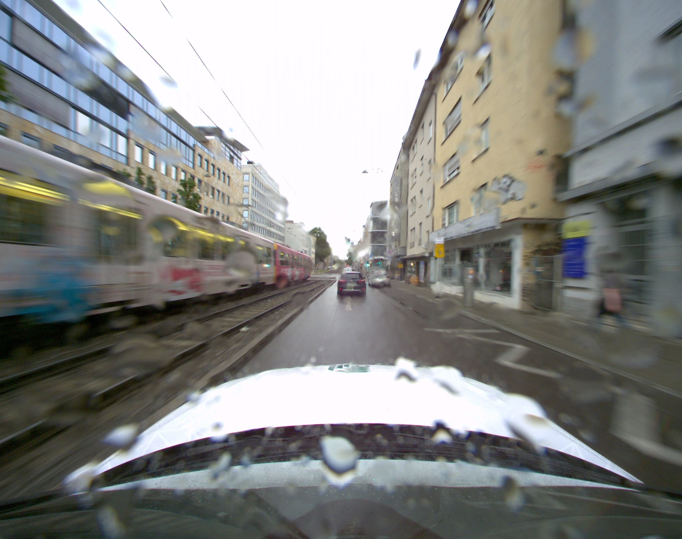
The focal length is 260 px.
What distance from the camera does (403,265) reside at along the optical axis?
32.6m

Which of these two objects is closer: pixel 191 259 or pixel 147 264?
pixel 147 264

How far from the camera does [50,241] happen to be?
479 centimetres

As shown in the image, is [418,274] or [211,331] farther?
[418,274]

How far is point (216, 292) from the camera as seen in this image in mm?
10340

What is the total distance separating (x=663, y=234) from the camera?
201 inches

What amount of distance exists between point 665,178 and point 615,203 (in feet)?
4.45

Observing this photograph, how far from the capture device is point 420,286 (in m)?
22.6

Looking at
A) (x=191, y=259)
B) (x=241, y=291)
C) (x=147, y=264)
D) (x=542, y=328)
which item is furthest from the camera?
(x=241, y=291)

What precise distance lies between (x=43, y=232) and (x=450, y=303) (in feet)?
39.3

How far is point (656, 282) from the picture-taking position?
513 centimetres

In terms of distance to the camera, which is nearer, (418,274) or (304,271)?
(418,274)

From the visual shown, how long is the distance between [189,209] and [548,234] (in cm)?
1259

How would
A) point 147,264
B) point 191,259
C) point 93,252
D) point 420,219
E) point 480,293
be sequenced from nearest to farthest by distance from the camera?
point 93,252
point 147,264
point 191,259
point 480,293
point 420,219

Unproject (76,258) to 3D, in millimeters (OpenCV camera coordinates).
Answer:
(-5202, -190, 4921)

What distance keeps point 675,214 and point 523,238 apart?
417 centimetres

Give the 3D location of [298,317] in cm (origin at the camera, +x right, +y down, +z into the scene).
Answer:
(-155, 160, 839)

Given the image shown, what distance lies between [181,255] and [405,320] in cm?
724

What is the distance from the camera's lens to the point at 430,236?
17.5 meters

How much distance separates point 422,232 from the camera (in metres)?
22.6

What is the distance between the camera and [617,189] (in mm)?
5954

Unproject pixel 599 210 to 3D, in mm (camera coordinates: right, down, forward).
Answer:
(6471, -1458, 6509)

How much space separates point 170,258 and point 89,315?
103 inches
